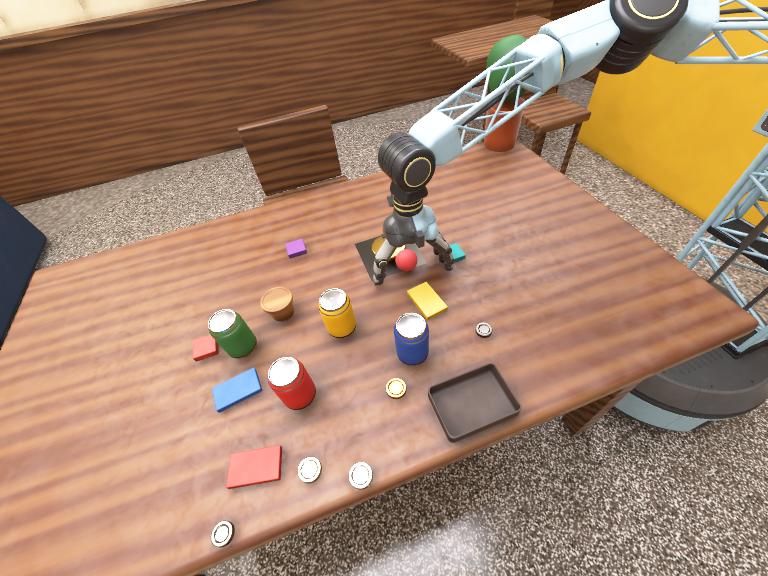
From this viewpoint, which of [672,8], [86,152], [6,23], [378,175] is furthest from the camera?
[86,152]

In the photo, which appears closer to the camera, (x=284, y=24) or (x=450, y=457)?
(x=450, y=457)

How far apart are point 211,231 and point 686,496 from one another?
5.814 ft

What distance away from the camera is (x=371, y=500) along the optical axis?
1.233 meters

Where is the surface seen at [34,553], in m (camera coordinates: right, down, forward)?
(-0.564, 0.428, 0.555)

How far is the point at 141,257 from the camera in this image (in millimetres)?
1001

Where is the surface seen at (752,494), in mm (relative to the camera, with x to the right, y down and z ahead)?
(1221, 684, 1141)

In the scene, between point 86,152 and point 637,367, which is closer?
point 637,367

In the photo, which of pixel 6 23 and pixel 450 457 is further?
pixel 6 23

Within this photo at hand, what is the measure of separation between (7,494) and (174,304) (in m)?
0.440

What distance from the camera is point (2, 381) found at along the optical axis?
772 mm

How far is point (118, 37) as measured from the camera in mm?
2284

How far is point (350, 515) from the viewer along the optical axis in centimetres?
121.0

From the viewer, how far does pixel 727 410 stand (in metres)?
1.093

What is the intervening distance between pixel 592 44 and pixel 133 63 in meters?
3.012

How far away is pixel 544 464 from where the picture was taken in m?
1.254

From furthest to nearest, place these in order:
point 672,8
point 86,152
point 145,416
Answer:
point 86,152 > point 145,416 > point 672,8

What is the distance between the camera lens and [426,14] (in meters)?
2.796

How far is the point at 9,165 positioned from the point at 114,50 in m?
1.218

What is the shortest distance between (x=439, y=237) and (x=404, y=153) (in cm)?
23.0

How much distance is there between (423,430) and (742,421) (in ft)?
4.749

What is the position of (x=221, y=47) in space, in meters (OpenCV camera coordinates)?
(-1.181, -1.748, 2.502)

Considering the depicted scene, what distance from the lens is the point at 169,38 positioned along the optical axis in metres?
2.372
